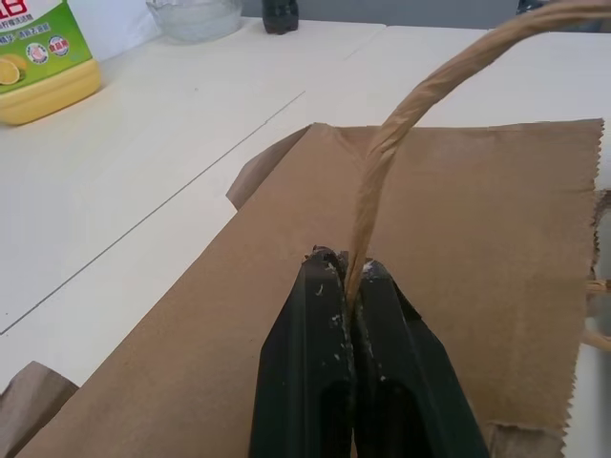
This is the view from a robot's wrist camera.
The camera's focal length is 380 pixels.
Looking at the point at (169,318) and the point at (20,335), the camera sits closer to the point at (169,318).
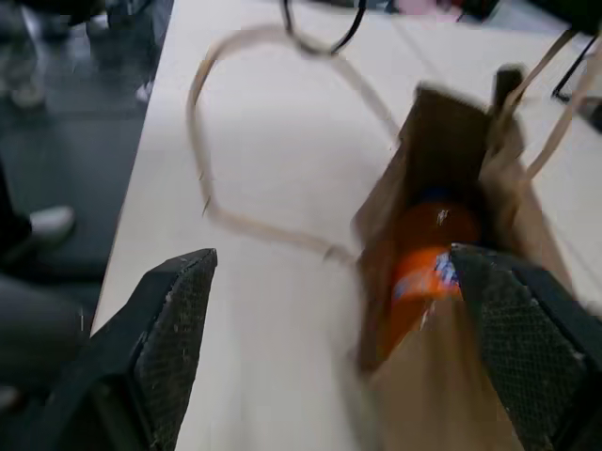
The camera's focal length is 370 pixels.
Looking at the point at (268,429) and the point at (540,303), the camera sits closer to the point at (540,303).
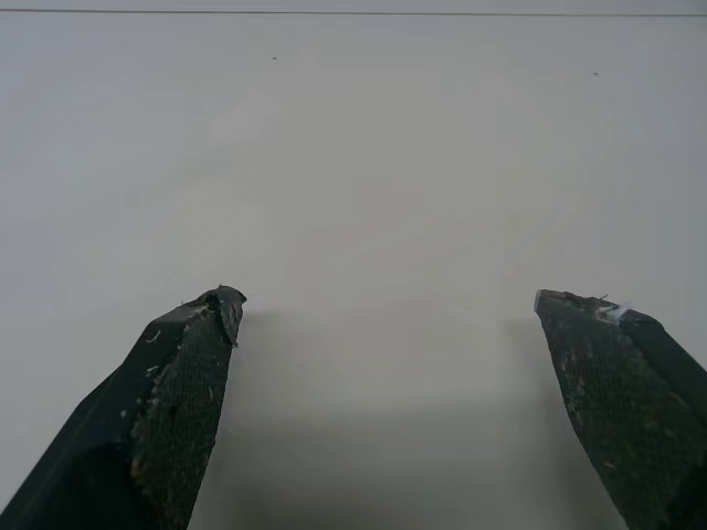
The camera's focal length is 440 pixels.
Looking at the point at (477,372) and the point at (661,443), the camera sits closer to the point at (661,443).
